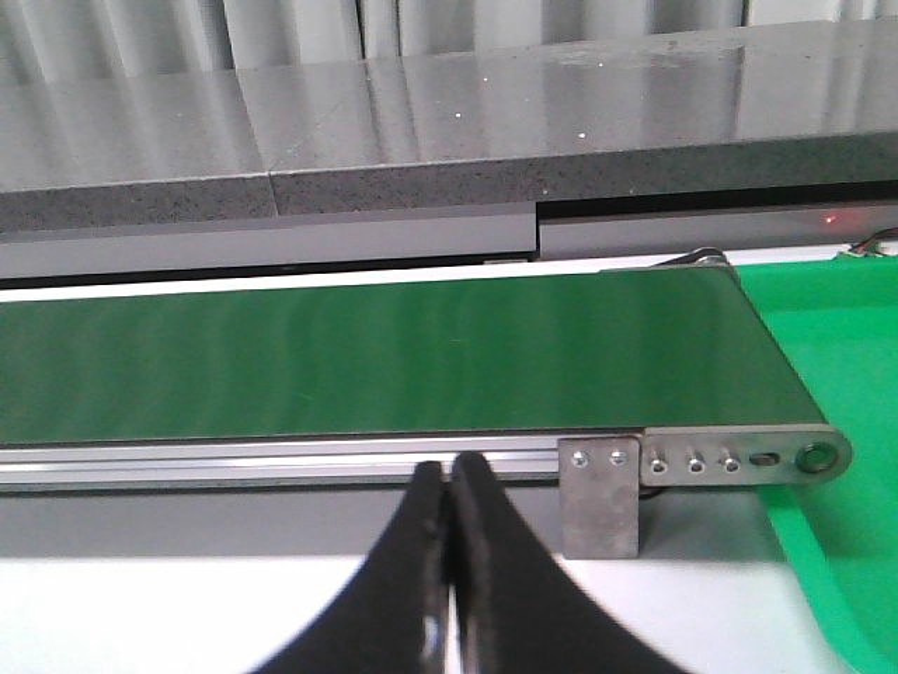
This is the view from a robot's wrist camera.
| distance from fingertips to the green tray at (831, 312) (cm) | 43.2 |
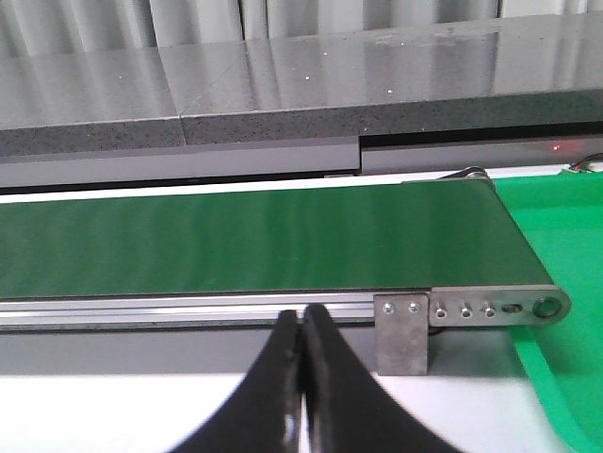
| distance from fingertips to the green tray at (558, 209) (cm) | 43.2 |
